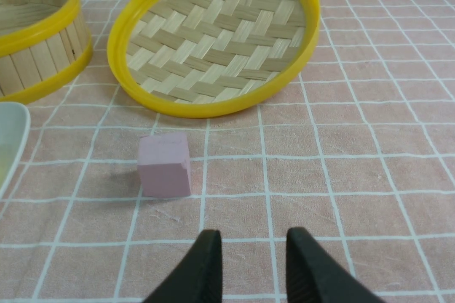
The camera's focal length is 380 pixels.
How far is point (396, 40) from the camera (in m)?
0.471
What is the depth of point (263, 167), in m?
0.310
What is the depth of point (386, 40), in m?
0.473
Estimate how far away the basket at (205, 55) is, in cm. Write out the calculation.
True size ≈ 21.1 cm
Edges: (108, 58), (309, 58)
Size in the image = 309 - 108 = 201 px
Depth = focal length * true size / size in the image = 380 * 21.1 / 201 = 39.9 cm
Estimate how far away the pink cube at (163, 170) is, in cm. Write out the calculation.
True size ≈ 4.7 cm
Edges: (161, 134), (166, 198)
Size in the image = sqrt((166 - 161)^2 + (198 - 134)^2) = 64 px
Depth = focal length * true size / size in the image = 380 * 4.7 / 64 = 27.9 cm
